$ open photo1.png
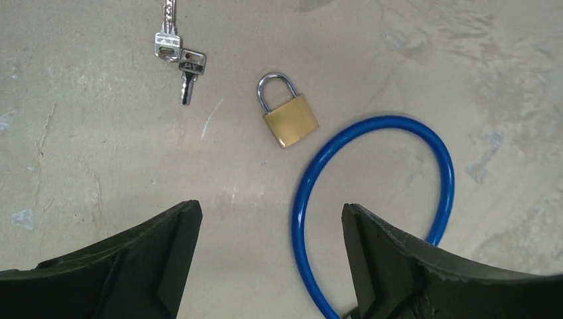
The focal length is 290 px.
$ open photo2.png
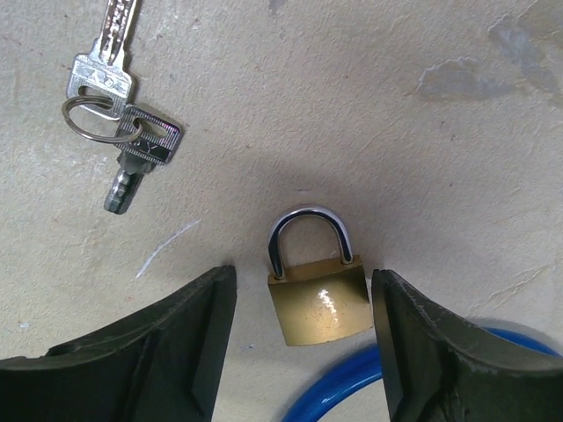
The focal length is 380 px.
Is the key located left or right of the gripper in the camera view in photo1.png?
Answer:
Left
